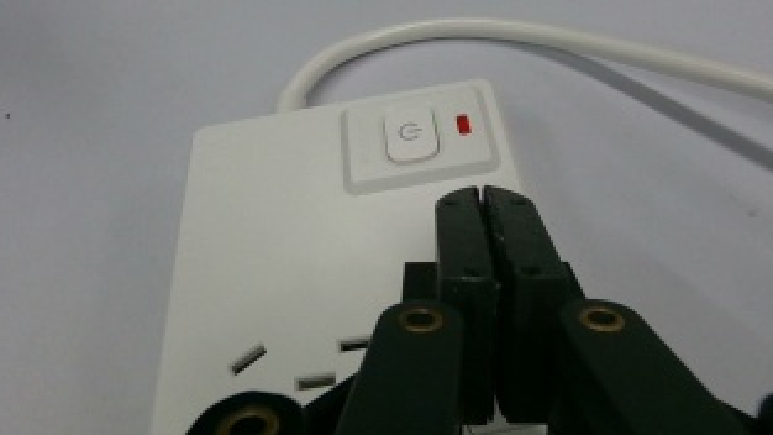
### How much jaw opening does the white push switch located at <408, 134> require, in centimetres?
1.3 centimetres

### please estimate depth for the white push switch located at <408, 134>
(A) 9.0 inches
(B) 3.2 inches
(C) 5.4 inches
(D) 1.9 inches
C

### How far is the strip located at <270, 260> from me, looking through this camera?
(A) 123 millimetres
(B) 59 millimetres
A

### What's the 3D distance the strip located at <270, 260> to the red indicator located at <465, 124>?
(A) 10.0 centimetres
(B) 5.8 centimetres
B

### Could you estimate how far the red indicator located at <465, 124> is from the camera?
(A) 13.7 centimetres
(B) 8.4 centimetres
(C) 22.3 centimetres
A

